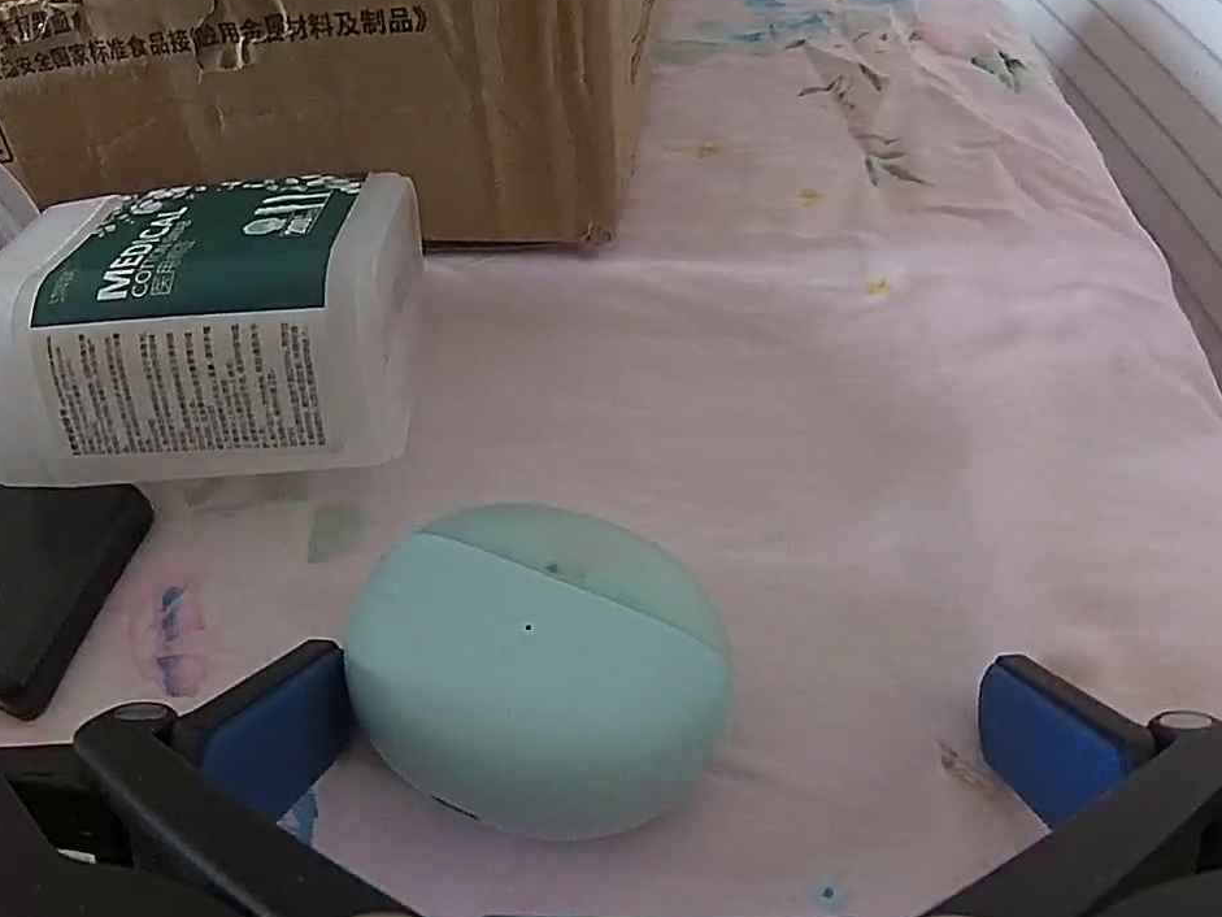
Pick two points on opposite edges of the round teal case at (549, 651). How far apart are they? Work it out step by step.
Physical span ≈ 4.3 cm
Edges: (468, 814), (613, 524)
Apparent span = √((613 − 468)² + (814 − 524)²) = 324 px
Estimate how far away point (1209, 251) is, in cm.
38.6
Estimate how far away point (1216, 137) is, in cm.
36.8
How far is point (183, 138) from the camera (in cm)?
19.3
